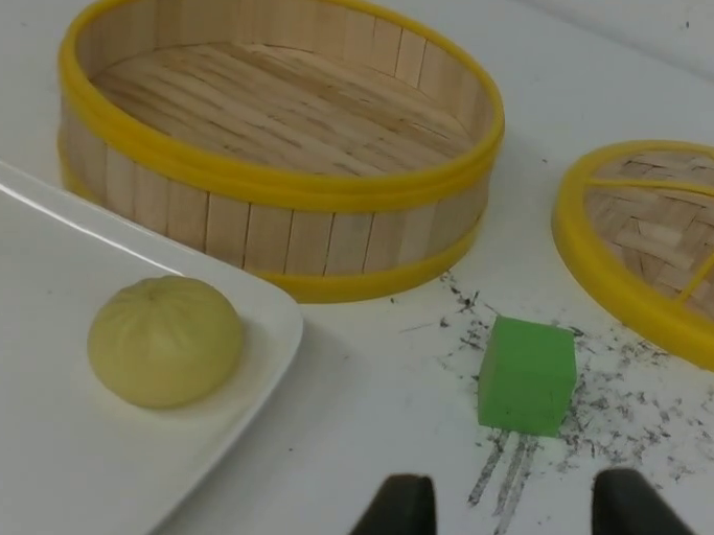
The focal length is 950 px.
Query: Say the depth of pixel (311,275).
Result: approximately 0.440 m
Query: Say the depth of pixel (631,310).
Result: approximately 0.463 m
Query: Say the depth of pixel (200,400).
Result: approximately 0.378 m
